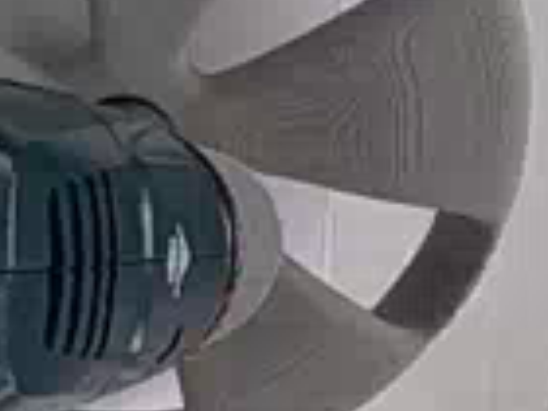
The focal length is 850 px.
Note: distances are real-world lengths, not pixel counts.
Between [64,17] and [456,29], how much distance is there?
0.491 ft

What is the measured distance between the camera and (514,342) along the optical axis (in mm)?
1235

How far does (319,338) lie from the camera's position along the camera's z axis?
336mm

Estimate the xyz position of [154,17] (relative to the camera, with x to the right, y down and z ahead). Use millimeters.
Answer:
(-42, -65, 292)

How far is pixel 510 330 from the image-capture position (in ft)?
4.023

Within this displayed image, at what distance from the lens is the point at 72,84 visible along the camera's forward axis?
30.7cm

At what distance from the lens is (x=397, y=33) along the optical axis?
298 millimetres

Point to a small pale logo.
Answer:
[182,256]

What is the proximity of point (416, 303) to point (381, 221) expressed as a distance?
2.412 feet

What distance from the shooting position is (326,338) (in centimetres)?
33.7

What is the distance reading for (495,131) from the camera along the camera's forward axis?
1.044 ft

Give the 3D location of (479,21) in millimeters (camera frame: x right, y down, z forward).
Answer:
(64, -60, 303)

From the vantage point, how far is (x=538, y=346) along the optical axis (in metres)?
1.251

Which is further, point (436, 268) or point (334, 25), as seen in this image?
point (436, 268)

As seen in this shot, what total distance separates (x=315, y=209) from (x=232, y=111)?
102mm

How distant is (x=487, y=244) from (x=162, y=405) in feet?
0.564
